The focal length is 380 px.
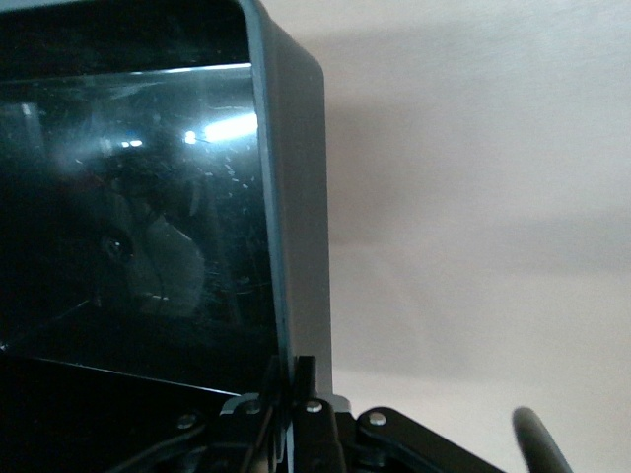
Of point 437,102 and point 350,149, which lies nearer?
point 437,102

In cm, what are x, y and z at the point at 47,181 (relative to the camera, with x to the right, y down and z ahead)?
(-18.2, -3.8, 25.5)

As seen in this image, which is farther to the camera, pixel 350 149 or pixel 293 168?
pixel 350 149

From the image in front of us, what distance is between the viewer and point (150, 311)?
27.4 centimetres

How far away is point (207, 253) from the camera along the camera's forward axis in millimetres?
250

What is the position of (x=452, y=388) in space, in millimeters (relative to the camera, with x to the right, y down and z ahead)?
(114, 128, 322)

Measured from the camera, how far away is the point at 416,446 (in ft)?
0.317

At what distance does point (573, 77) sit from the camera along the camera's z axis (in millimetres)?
219

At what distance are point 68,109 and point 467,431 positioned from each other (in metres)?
0.395

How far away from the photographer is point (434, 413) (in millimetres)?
336

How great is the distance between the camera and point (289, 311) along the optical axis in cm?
13.1

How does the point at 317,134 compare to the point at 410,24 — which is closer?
the point at 317,134

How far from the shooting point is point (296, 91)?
0.414 ft

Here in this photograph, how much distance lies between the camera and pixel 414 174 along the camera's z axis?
0.260m

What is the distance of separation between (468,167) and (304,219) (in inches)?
6.11

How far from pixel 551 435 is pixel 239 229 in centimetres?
30.9

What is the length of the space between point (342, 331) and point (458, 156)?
16.8 centimetres

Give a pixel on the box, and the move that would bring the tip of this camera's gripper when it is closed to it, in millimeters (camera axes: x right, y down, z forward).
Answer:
[297, 247], offset (3, -56, -27)
